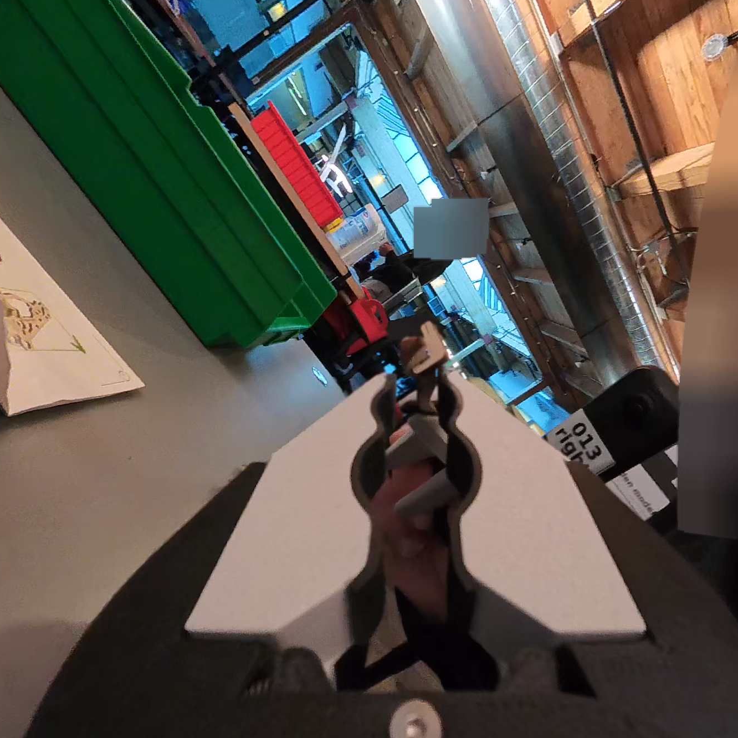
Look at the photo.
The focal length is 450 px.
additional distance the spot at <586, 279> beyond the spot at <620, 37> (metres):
0.98
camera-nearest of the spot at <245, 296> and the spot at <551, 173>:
spot at <245, 296>
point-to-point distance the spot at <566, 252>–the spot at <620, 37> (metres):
1.63
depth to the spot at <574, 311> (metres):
4.58
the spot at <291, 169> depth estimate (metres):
1.75
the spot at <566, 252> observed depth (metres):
4.42
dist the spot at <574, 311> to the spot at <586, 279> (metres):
0.33
